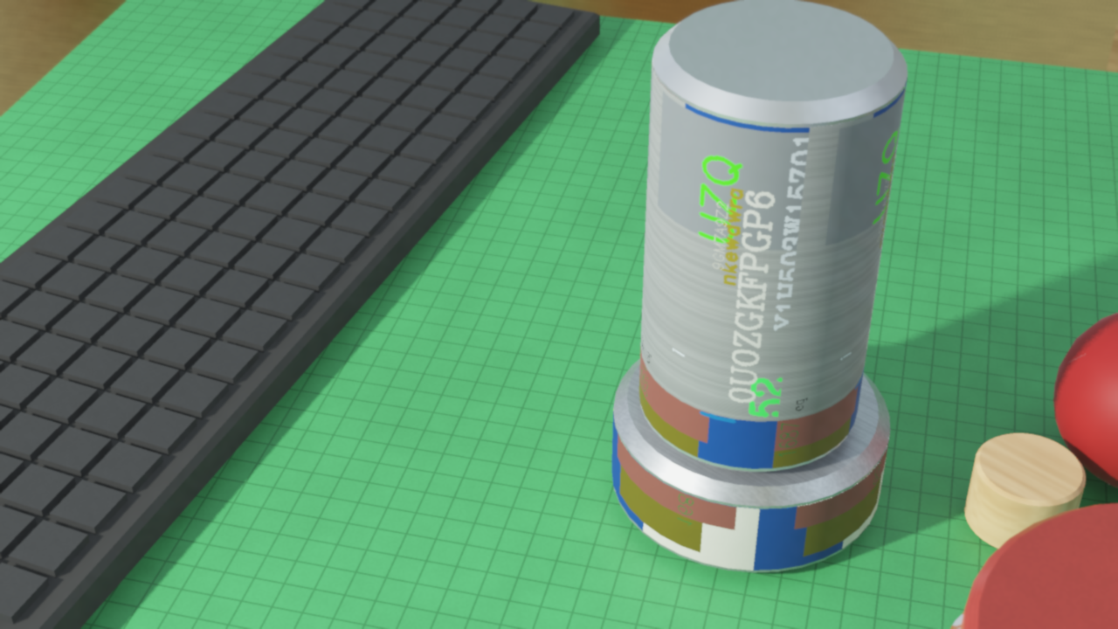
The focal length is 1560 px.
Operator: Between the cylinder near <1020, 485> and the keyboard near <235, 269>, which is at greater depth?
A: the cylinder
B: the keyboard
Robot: B
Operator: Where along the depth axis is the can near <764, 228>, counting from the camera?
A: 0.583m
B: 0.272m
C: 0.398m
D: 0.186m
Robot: C
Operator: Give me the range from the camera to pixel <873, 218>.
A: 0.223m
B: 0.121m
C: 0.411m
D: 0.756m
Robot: C
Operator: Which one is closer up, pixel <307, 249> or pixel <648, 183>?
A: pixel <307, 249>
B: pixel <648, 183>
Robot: B
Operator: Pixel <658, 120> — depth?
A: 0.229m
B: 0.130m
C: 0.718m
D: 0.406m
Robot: D
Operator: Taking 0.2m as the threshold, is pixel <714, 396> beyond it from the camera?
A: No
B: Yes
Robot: B
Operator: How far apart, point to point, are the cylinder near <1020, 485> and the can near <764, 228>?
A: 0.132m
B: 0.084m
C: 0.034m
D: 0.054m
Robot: A
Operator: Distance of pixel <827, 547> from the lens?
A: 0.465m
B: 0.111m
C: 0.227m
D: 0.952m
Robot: A
